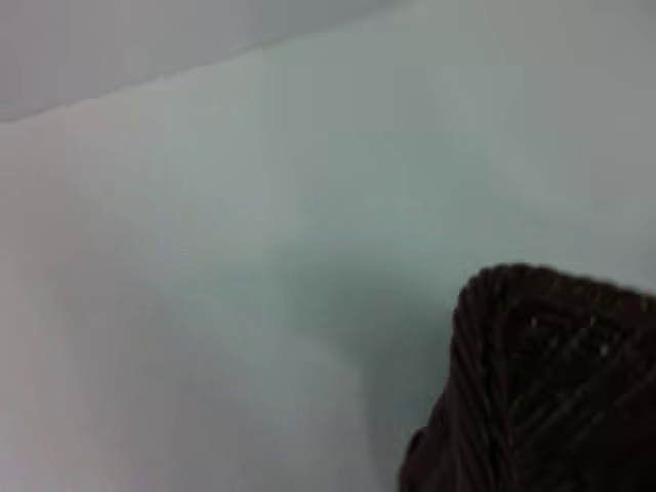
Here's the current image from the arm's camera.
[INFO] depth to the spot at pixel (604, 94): 39.6 cm.
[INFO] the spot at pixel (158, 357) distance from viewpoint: 30.4 cm.
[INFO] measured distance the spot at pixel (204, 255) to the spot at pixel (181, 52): 12.6 cm.
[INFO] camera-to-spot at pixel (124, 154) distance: 35.8 cm.
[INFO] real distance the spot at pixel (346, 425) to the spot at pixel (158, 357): 9.7 cm.
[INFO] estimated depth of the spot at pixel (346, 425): 30.0 cm.
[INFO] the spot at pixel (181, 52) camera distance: 36.9 cm.
